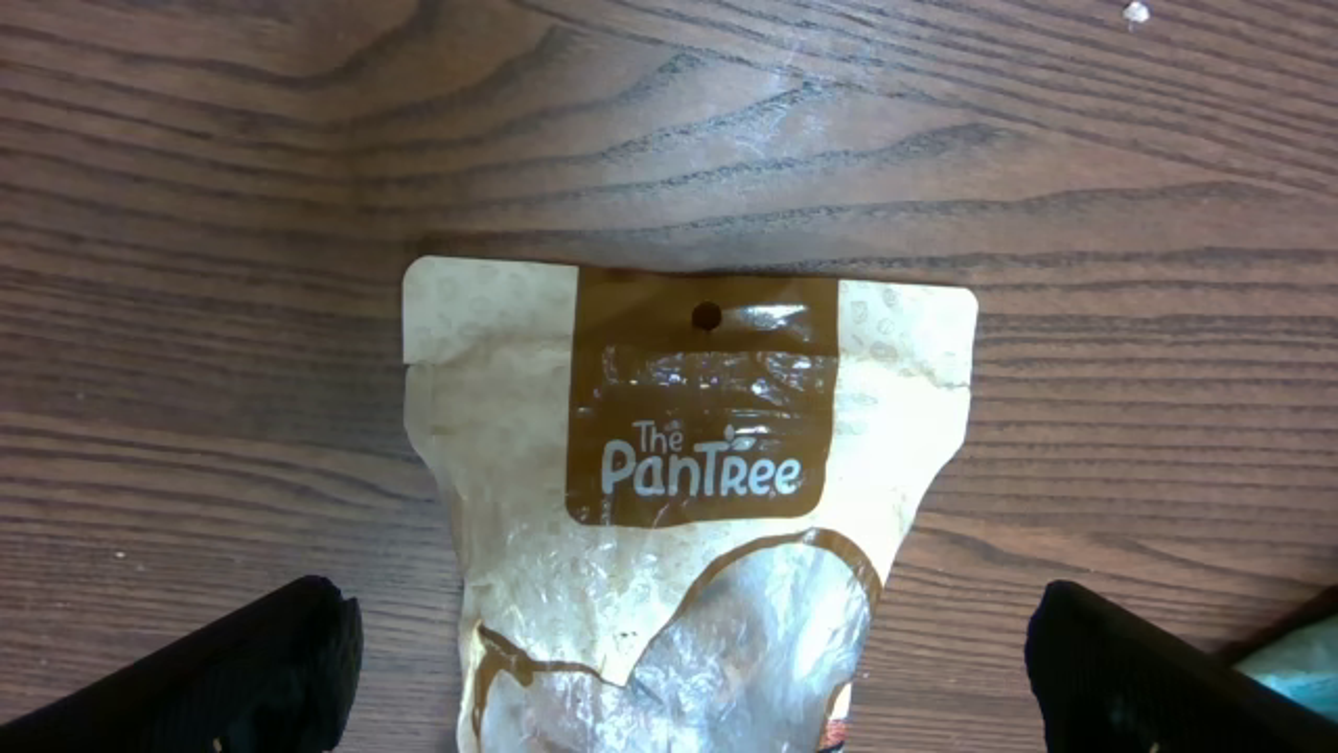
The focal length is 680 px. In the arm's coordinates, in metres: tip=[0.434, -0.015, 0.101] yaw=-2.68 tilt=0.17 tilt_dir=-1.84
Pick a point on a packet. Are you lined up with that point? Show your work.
Packet: pixel (684, 431)
Spot straight below the gripper: (631, 409)
Offset right in the picture ≈ 0.013 m
Offset up in the picture ≈ -0.007 m
Picture right, in the arm's axes = (cos(yaw), sin(yaw)) = (cos(-2.68), sin(-2.68)) = (-0.895, -0.445)
Picture up, in the arm's axes = (-sin(yaw), cos(yaw)) = (0.445, -0.895)
Move = offset right × picture right + offset up × picture up = 0.013 × (-0.895, -0.445) + (-0.007) × (0.445, -0.895) = (-0.015, 0.000) m
New position = tip + move = (0.434, -0.015) + (-0.015, 0.000) = (0.419, -0.015) m
Distance to move = √((-0.015)² + 0.000²) = 0.015 m
Lined up (within 0.02 m)? 0.015 < 0.02, so yes
